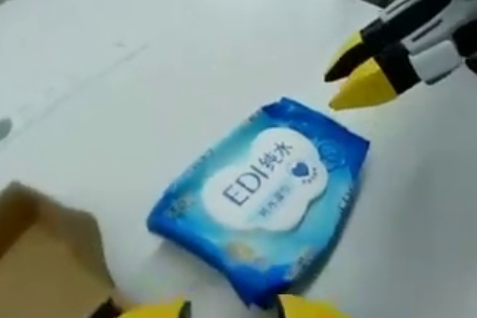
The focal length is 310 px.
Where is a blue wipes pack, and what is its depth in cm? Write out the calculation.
Location: (262, 201)
Endpoints: (211, 150), (332, 241)
Apparent span = √((332 − 211)² + (241 − 150)²) = 151 px
Real span ≈ 11.7 cm
Distance = focal length × real span ÷ apparent span = 310 × 11.7 ÷ 151 = 24.0 cm
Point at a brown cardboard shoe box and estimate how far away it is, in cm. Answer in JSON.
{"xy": [22, 275], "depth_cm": 19.3}
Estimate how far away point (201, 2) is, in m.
0.531
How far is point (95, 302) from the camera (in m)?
0.126
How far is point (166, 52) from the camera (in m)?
0.413
